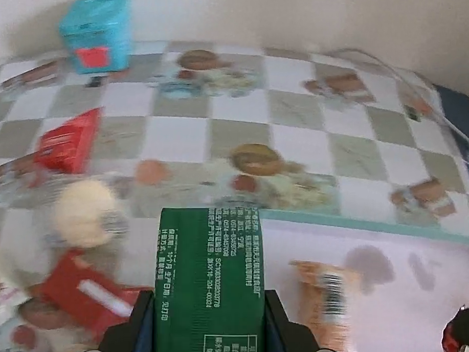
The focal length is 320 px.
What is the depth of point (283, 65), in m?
0.377
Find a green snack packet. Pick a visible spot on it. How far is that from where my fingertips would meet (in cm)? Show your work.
Where the fingertips would meet: at (204, 300), depth ~ 13.1 cm
Green snack packet: at (209, 302), depth ~ 10.9 cm
Forward = object depth - fingertip depth = 10.9 - 13.1 = -2.2 cm
Right of the fingertips ~ 0.2 cm
Down from the fingertips ~ -0.5 cm
Total distance = sqrt(forward**2 + right**2 + down**2) = sqrt((-2.2)**2 + 0.2**2 + (-0.5)**2) = 2.3 cm
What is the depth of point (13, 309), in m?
0.231
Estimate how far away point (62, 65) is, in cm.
38.1
